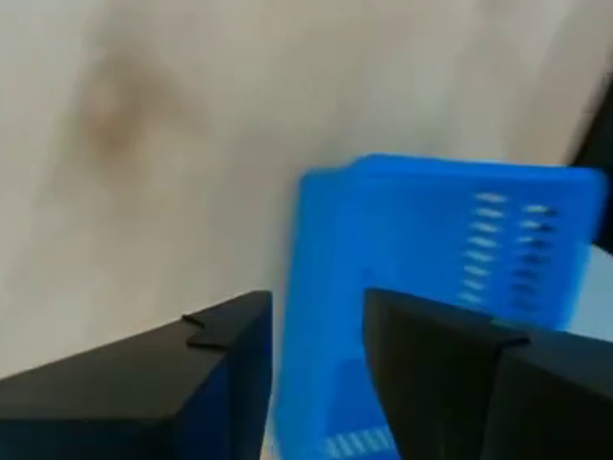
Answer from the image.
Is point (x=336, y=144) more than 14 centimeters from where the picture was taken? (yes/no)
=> Yes.
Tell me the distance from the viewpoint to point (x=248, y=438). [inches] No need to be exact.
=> 3 inches.
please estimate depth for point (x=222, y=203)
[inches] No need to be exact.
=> 8 inches.
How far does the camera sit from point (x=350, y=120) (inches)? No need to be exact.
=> 8 inches.
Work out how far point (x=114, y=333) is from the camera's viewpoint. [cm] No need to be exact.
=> 20 centimeters.
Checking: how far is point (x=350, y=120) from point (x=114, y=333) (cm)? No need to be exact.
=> 13 centimeters.
